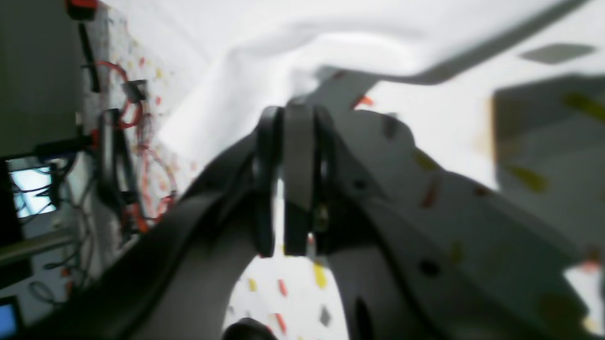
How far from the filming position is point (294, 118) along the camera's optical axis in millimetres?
104

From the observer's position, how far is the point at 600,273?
90mm

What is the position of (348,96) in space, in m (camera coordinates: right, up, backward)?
(0.018, 0.030, -0.142)

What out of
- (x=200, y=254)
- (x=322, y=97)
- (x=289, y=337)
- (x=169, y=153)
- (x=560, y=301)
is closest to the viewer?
(x=200, y=254)

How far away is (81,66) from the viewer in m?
0.573

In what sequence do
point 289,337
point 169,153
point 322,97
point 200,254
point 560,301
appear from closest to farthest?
point 200,254 → point 560,301 → point 322,97 → point 289,337 → point 169,153

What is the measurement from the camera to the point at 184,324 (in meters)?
0.067

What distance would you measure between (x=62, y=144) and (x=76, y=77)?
0.130m

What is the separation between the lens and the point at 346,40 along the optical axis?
132 millimetres

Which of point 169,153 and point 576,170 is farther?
point 169,153

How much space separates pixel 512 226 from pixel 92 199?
2.359ft

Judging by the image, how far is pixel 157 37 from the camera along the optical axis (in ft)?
0.991

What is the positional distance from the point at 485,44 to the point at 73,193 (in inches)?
37.61

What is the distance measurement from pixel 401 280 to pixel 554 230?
61mm

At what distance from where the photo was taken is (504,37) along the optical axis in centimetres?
9.4

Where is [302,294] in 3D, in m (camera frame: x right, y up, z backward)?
(0.000, -0.069, -0.196)

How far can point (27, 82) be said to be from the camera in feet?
1.896

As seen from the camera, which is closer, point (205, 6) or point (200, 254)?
point (200, 254)

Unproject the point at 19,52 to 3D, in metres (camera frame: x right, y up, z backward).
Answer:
(-0.461, 0.192, -0.546)

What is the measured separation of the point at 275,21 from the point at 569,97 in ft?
0.417

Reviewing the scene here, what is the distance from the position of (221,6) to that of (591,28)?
0.186m

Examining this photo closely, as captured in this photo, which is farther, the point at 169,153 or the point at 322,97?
the point at 169,153

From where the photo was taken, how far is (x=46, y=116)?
62.4cm
